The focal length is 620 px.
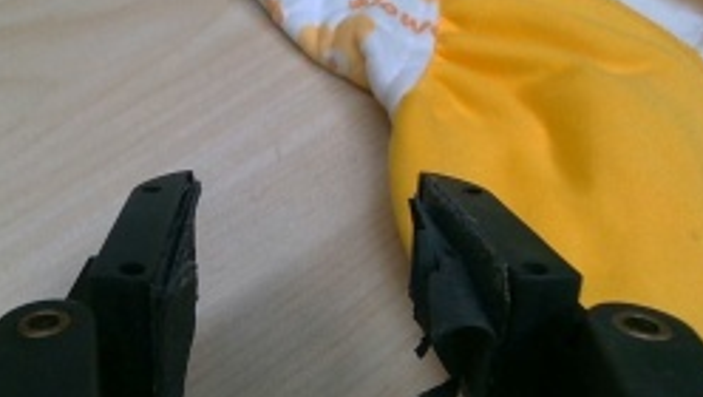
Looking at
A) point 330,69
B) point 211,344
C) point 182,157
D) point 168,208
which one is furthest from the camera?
point 330,69

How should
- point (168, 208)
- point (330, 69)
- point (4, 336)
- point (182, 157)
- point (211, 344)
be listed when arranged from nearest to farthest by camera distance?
1. point (4, 336)
2. point (168, 208)
3. point (211, 344)
4. point (182, 157)
5. point (330, 69)

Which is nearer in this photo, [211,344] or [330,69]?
[211,344]

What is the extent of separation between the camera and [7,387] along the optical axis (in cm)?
5.4

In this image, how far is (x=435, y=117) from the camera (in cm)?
15.0

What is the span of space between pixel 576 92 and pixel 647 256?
4.3 centimetres

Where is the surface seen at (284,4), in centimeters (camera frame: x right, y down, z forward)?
(-1.8, -5.2, 16.2)

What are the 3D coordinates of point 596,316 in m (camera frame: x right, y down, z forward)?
(0.027, 0.013, 0.074)

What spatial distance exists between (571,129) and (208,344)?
0.317 feet

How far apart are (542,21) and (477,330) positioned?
11.5 cm

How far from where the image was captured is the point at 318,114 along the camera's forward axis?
5.99 inches

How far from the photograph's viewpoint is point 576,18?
172 mm

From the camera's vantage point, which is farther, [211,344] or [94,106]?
[94,106]

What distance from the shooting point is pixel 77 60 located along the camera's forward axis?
0.475ft

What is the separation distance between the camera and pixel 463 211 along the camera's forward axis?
92 millimetres

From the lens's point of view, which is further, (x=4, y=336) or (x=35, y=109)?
(x=35, y=109)

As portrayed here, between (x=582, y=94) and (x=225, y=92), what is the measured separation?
8.5 centimetres

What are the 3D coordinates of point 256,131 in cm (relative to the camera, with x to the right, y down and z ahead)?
(-2.3, -1.6, 14.5)

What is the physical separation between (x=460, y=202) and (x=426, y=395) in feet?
0.148

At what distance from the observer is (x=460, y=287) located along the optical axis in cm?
8.6

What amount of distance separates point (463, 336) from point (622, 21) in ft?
0.431

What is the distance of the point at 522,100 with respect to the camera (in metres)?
0.158

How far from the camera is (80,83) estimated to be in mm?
141
